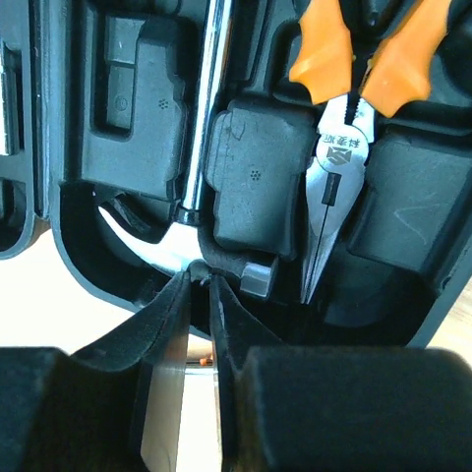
Q: Once the image is turned upside down by a half-turn rotation, is the orange-handled pliers at column 395, row 81 on the left or right of the hammer at column 186, row 243?
A: left
Q: Is pulling the orange-handled pliers at column 395, row 81 to the right in the photo a way to move it away from the hammer at column 186, row 243?
A: yes
Q: If someone blew on the tool case at column 105, row 69 from the side facing away from the middle of the photo, which way would it drift in the image, right or left?
A: right
Q: After the wrist spins the camera 180 degrees about its viewing axis, where does the tool case at column 105, row 69 appear, right or left?
A: right
